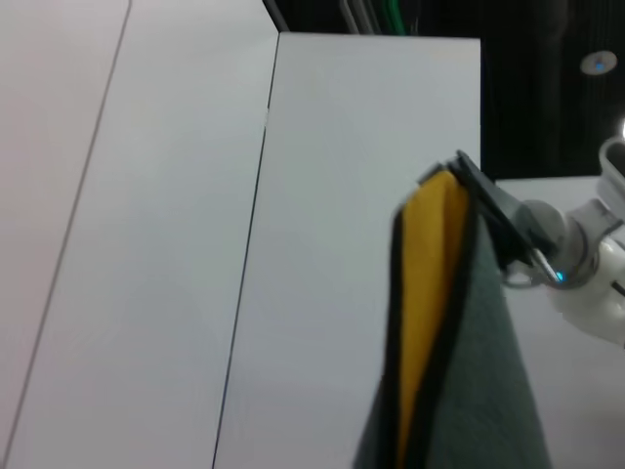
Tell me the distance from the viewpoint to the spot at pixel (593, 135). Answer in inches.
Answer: 178.3 inches.
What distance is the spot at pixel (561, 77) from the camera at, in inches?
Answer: 147.3 inches.
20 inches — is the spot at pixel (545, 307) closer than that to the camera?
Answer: No.
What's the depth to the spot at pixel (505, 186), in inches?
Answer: 62.5 inches.
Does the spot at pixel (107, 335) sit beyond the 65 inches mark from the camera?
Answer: No.
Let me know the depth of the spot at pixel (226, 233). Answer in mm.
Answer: 955 millimeters.
